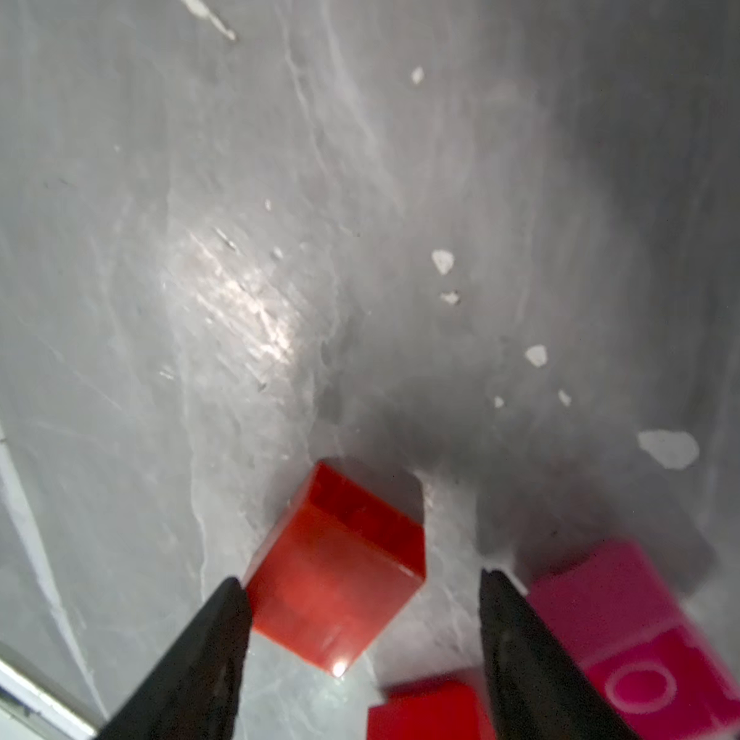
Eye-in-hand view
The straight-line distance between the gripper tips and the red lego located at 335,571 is 0.5in.
